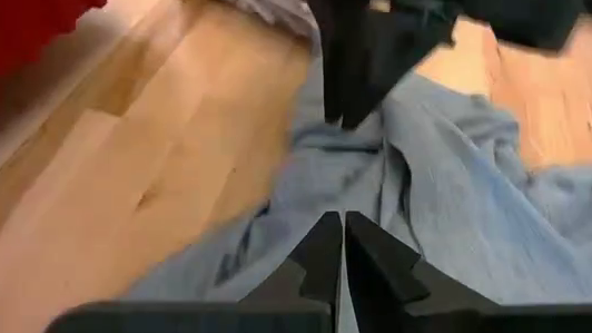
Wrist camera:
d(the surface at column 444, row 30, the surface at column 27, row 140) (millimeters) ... 274
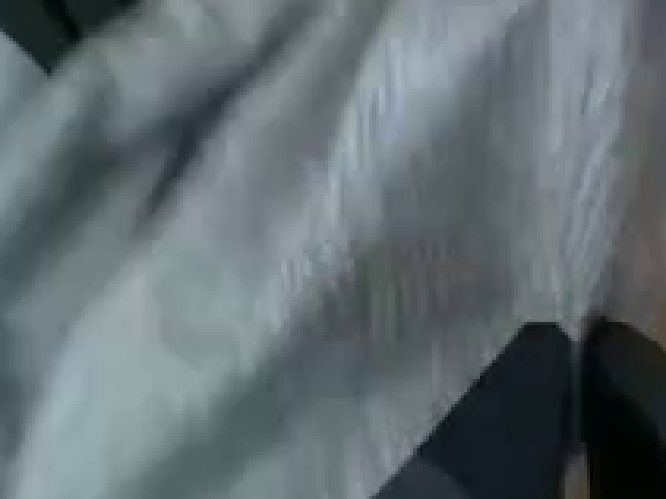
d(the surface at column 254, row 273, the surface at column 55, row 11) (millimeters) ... 55
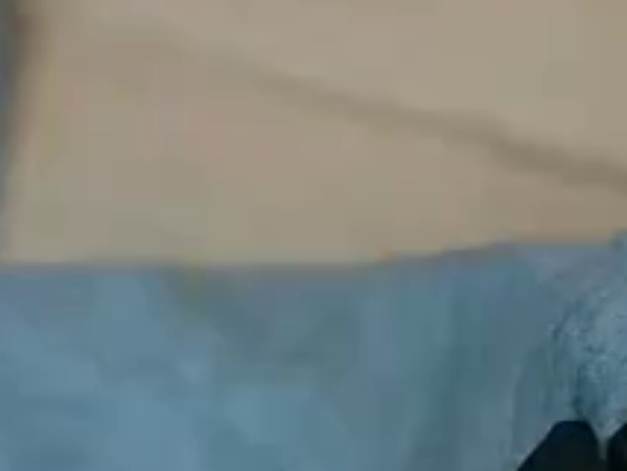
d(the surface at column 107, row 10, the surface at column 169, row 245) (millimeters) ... 46
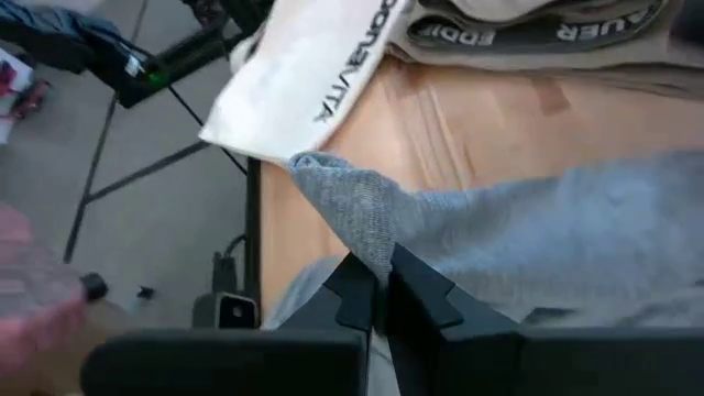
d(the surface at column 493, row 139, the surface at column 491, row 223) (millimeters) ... 91
